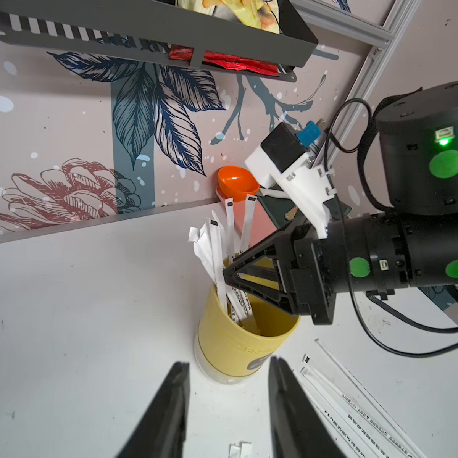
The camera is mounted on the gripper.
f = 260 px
[request] Looking down the gripper's axis, how far ahead of the tips is the yellow cup at pixel (x=236, y=350)? Report lengths in cm. Just the number.
[reply] 14.4
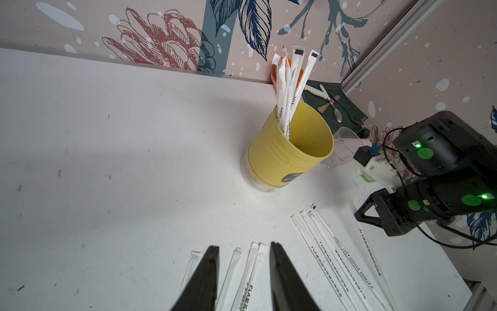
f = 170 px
[request] Looking down the gripper's axis, how far ahead of the tips is the yellow cup at pixel (x=277, y=160)? Report lengths in cm. Just the number.
[reply] 18.5
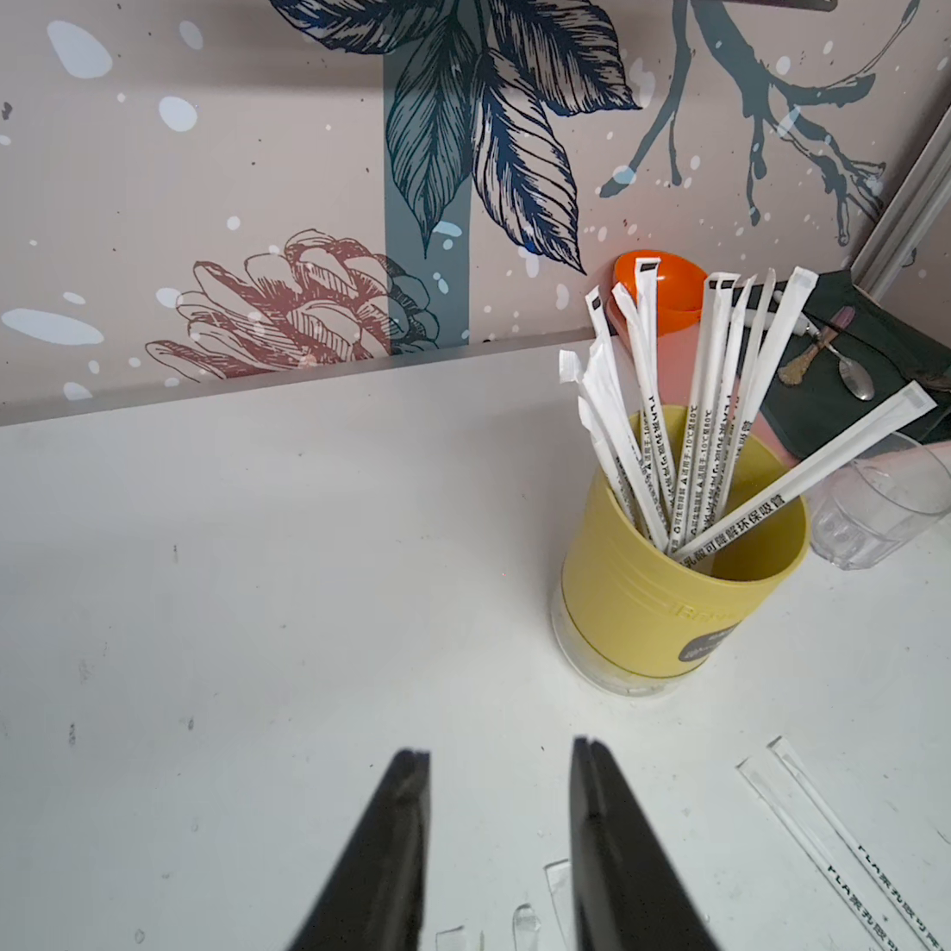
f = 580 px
[request] Looking down the gripper's axis, how far ahead of the tips is the yellow cup at pixel (x=642, y=616)? Report lengths in cm. Just the number.
[reply] 17.9
